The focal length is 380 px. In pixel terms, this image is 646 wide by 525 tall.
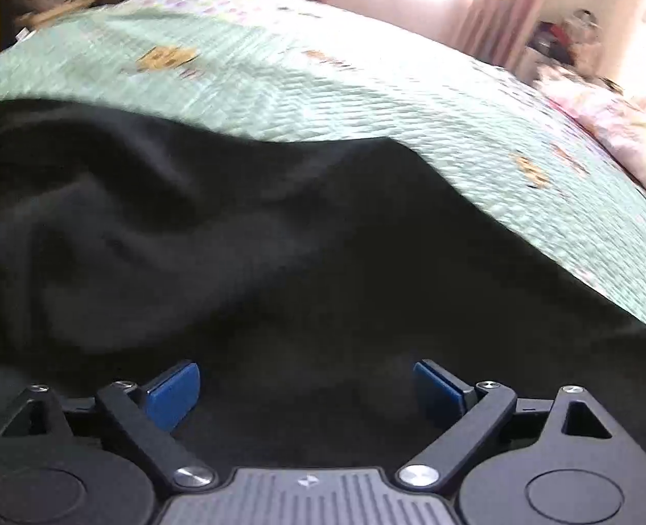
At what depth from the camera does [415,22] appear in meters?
2.05

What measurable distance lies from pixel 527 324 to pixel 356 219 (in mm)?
150

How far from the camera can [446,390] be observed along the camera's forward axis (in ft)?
0.39

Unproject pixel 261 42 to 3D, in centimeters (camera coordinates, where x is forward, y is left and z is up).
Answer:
(64.5, 11.4, 42.1)

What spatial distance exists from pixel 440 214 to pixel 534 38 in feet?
8.27

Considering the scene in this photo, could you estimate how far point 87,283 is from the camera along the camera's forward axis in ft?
0.56

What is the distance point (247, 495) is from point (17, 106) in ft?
0.95

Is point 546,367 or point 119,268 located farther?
point 546,367

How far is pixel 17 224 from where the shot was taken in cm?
15.9

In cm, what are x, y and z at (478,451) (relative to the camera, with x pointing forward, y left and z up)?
(7.0, -3.3, -4.0)

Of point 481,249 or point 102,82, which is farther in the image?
point 102,82

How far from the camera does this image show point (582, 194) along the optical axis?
0.60 m

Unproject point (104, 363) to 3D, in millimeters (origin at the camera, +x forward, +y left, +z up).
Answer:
(150, 99, -45)

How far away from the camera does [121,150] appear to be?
20.9cm

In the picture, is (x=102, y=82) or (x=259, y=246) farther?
(x=102, y=82)

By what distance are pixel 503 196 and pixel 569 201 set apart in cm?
19.5

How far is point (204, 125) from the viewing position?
1.202ft

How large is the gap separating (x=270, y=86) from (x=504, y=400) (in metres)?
0.49

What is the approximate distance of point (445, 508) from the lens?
0.170ft

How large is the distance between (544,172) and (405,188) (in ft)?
1.56

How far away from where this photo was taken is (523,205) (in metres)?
0.45

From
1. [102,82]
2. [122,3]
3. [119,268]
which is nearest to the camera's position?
[119,268]

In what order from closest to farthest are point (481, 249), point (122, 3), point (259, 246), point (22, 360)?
point (22, 360)
point (259, 246)
point (481, 249)
point (122, 3)
